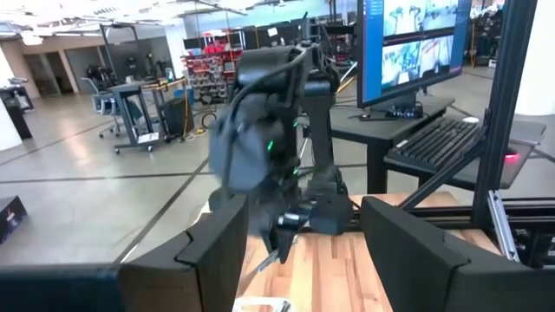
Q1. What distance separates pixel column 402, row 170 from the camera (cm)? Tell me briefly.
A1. That's 92 cm.

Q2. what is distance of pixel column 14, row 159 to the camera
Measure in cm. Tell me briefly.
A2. 438 cm or so.

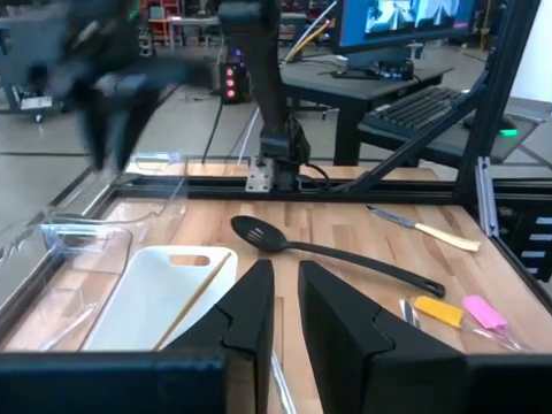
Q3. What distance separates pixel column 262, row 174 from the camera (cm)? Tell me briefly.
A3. That's 84 cm.

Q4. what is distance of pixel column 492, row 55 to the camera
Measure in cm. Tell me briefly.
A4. 65 cm or so.

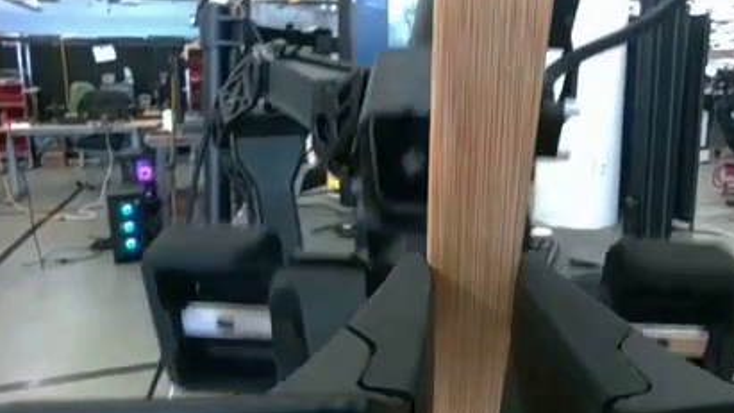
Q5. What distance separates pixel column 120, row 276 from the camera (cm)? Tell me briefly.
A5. That's 382 cm.

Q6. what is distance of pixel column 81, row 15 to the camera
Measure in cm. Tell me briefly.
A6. 504 cm or so.

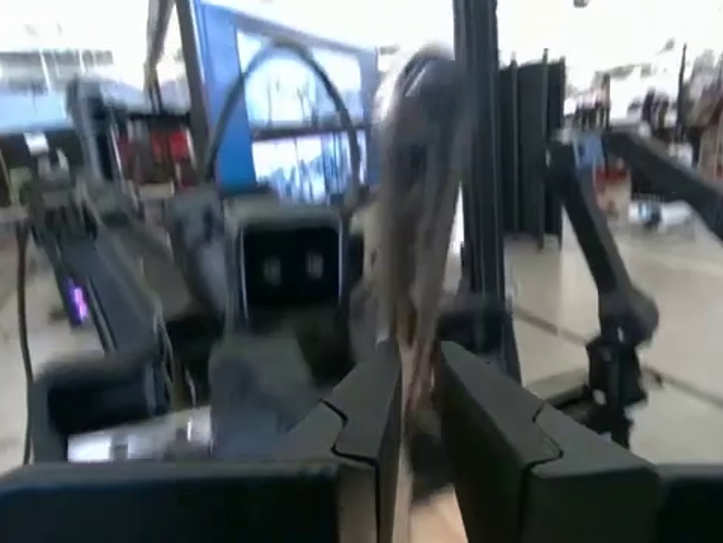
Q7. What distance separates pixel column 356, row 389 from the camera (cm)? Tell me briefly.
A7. That's 8 cm.

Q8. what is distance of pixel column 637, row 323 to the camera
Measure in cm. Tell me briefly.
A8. 66 cm or so.

